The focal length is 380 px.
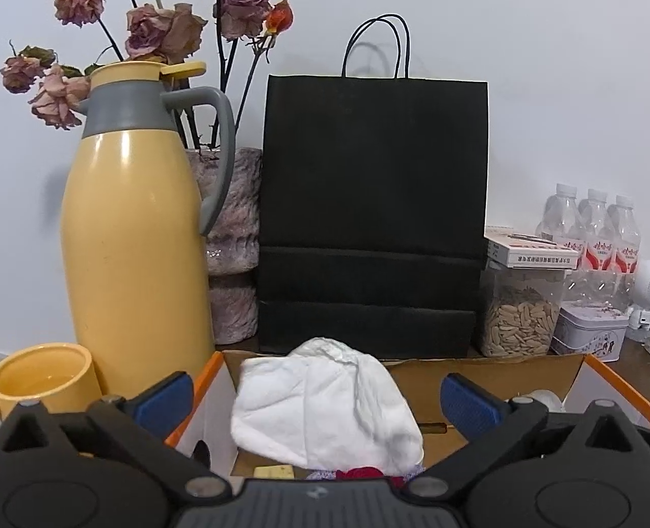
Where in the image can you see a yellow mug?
(37, 387)

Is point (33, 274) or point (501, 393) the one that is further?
point (33, 274)

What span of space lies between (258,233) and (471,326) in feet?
0.912

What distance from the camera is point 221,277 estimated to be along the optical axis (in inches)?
17.43

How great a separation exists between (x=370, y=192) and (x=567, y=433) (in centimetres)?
35.7

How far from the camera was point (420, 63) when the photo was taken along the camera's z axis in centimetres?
47.2

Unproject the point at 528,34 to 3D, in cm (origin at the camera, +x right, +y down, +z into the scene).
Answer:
(31.2, -35.8, 44.3)

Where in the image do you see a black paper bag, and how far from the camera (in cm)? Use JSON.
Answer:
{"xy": [371, 224], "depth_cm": 41.8}

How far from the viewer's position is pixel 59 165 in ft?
1.765

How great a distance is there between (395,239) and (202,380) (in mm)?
263

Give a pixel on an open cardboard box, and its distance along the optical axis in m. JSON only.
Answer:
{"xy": [486, 369], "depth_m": 0.287}

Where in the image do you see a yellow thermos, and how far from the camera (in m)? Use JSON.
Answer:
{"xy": [134, 249], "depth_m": 0.272}

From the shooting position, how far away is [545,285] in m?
0.398

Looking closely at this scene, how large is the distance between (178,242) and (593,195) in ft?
1.839

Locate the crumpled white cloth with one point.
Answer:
[328, 418]

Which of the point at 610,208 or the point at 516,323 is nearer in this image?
the point at 516,323

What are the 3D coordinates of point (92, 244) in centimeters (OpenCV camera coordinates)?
(-18.5, -1.8, 26.1)

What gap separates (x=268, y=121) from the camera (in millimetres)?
407

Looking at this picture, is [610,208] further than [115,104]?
Yes

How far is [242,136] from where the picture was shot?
20.16 inches

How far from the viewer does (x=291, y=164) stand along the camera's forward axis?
41.5 centimetres

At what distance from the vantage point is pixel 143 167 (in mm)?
274
